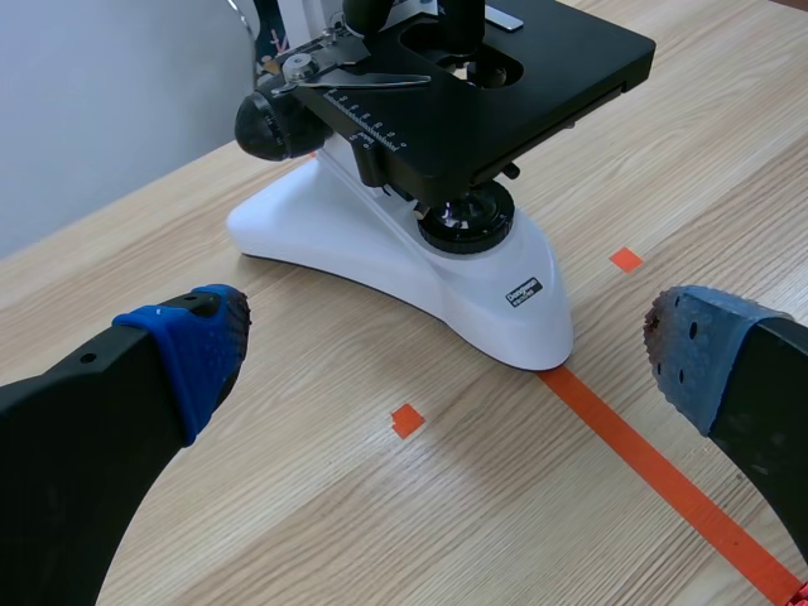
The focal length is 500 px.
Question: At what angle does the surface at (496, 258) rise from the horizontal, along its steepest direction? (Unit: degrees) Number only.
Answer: 36

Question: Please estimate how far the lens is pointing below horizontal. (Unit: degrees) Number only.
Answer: 54

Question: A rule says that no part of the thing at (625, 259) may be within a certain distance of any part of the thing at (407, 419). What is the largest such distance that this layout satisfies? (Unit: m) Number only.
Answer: 0.194

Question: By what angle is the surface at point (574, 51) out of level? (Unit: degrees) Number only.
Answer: 2

